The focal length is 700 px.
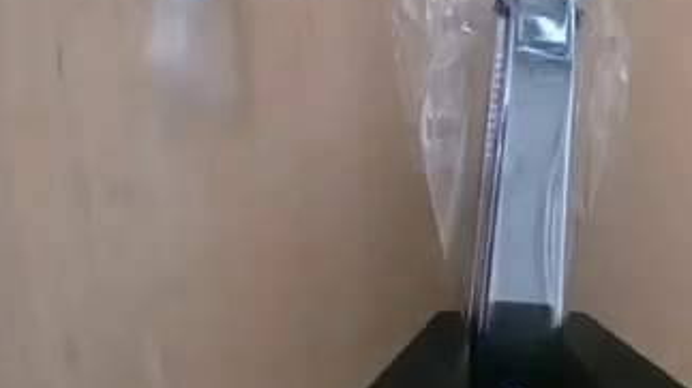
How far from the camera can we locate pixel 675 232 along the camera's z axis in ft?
0.36

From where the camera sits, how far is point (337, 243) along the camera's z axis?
0.11 meters

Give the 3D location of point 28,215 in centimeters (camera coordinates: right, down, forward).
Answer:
(-4.9, 0.4, 11.8)

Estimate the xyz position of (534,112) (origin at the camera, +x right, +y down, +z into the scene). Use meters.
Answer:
(0.026, -0.011, 0.096)

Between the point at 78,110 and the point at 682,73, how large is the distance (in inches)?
3.84

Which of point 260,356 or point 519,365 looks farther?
point 260,356

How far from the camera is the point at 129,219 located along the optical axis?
0.12 metres

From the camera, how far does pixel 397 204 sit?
0.372 ft

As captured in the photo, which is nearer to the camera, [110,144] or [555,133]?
[555,133]

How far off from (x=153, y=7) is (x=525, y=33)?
0.06 metres

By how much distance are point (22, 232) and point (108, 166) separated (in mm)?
17

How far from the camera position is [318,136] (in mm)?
115

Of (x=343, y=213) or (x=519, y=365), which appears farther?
(x=343, y=213)

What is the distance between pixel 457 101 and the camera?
4.30 inches

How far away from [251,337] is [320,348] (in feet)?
0.04

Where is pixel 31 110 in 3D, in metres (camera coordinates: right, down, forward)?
(-0.048, -0.013, 0.119)

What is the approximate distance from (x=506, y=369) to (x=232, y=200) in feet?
0.17

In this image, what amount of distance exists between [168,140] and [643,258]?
0.260ft

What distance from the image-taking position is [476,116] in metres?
0.11

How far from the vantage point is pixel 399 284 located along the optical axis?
113 millimetres

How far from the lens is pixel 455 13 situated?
0.11m
